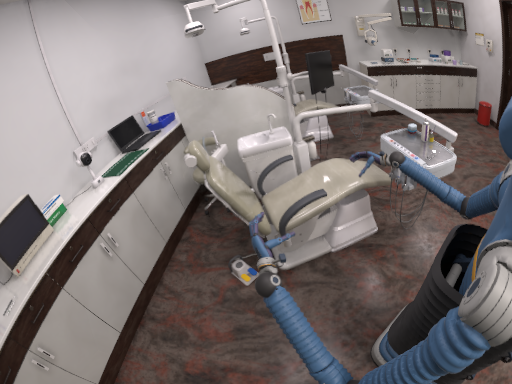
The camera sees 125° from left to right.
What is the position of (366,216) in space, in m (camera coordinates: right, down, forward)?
(0.852, 0.189, 1.663)

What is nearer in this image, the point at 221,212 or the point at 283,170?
the point at 283,170

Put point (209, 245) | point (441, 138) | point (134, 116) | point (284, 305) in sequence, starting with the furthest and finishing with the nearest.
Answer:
1. point (441, 138)
2. point (134, 116)
3. point (209, 245)
4. point (284, 305)

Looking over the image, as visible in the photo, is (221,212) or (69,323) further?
(221,212)

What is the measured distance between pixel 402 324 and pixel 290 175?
1447mm

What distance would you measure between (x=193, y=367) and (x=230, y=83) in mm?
3981

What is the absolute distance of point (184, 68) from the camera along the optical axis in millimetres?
3287

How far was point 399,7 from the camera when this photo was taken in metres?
2.393

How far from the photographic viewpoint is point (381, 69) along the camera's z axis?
2932 millimetres

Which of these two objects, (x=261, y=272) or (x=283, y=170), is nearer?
(x=261, y=272)

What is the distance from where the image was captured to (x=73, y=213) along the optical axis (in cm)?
127.0

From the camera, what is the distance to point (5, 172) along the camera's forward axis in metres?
0.934

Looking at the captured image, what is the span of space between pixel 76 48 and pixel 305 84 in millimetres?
3612

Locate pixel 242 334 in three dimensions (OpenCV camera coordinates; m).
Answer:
(-0.087, 0.914, 1.310)

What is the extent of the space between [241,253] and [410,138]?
157.0 cm

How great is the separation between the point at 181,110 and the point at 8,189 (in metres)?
1.772

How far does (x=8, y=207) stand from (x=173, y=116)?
193.6 centimetres

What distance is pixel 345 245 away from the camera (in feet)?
5.414

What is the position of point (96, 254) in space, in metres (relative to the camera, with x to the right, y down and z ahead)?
(-1.048, 0.411, 1.254)

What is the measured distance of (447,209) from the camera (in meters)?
1.587

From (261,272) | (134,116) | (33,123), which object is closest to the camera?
(261,272)

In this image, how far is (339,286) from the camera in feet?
4.649

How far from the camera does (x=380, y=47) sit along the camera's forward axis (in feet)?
10.332
